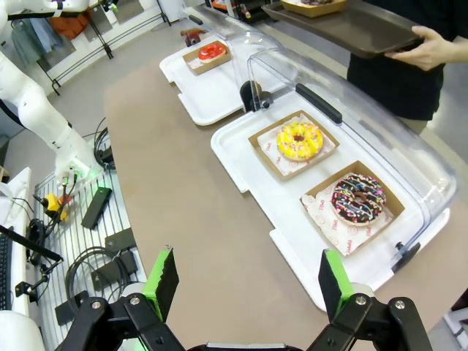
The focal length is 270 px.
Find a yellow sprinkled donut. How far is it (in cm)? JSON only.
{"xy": [300, 140], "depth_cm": 53.1}
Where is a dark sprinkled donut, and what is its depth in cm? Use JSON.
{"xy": [358, 197], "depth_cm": 41.7}
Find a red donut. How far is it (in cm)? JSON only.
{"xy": [212, 51], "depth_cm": 80.6}
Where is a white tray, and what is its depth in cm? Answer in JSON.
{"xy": [301, 243], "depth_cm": 43.7}
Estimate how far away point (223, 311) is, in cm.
40.7
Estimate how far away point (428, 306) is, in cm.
31.9
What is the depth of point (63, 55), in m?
2.89
